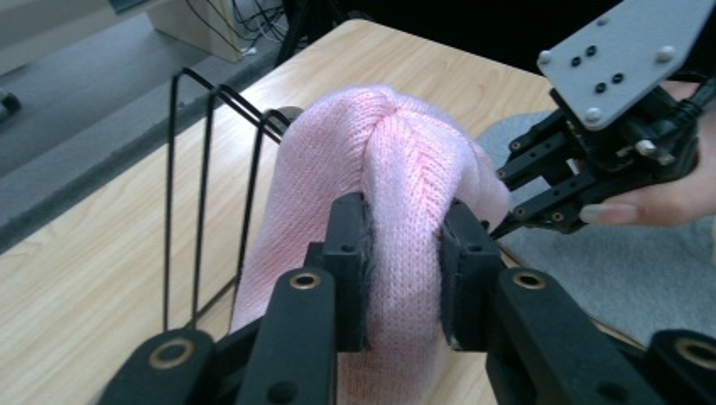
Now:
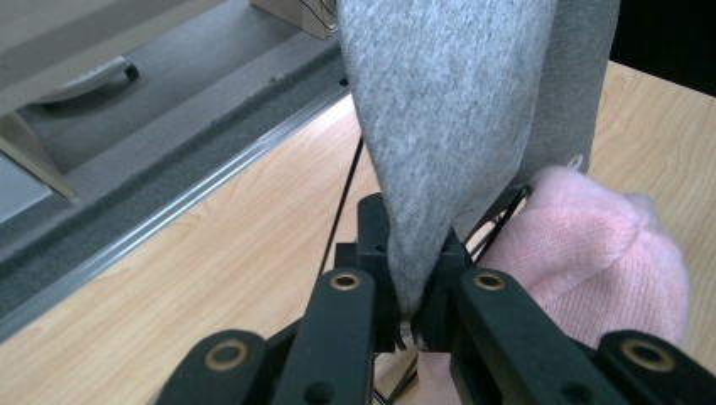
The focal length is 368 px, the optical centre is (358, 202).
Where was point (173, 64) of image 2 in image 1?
[64, 94]
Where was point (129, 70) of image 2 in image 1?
[7, 100]
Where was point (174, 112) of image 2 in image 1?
[67, 144]
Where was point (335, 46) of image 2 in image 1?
[247, 69]
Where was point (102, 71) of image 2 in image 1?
out of view
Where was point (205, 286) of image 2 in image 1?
[38, 326]
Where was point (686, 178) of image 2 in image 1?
hidden
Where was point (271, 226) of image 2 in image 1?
[130, 246]
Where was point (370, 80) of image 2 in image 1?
moved
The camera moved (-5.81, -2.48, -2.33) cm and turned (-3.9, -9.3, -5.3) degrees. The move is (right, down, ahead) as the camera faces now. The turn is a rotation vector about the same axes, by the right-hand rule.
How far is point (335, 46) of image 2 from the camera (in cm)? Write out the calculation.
Match in image 1: (247, 69)
Lens distortion: small
Without the rotation = (247, 69) rotated by (3.9, 9.3, 5.3) degrees = (321, 38)
Parallax in x = 321 − 335 = -14 px
Pixels from centre = 321 − 358 = -37 px
Depth = (focal length × move right − pixels from centre × move ahead) / parallax = (368 × (-5.81) − (-37) × (-2.33)) / (-14) = (-2138.08 − 86.21) / (-14) = -2224.29 / (-14) = 158.9 cm
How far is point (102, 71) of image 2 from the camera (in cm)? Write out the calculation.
Match in image 1: out of view, so can't triangulate
Depth ≈ 144.5 cm
